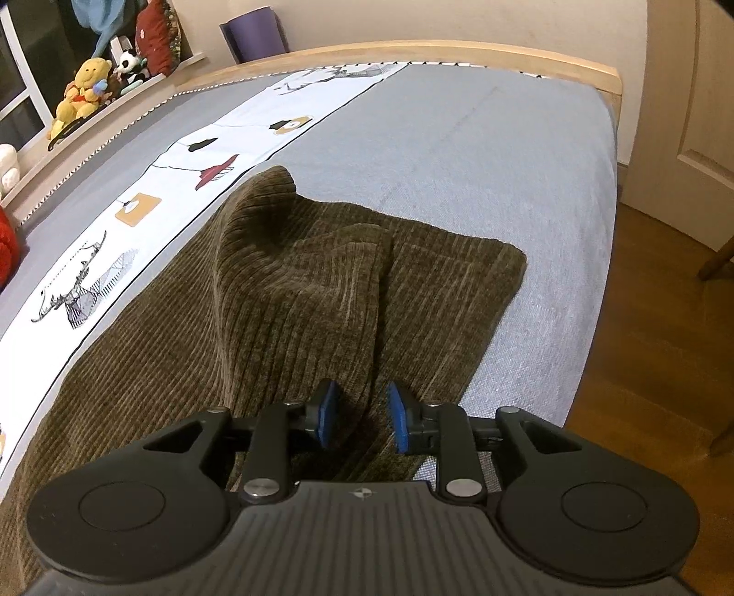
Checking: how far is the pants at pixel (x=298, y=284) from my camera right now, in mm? around 175 millimeters
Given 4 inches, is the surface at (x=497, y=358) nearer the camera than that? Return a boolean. false
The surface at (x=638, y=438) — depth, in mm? around 439 millimeters
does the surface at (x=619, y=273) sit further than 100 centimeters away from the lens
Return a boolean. false
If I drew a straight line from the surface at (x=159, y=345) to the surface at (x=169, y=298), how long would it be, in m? around 0.038 meters
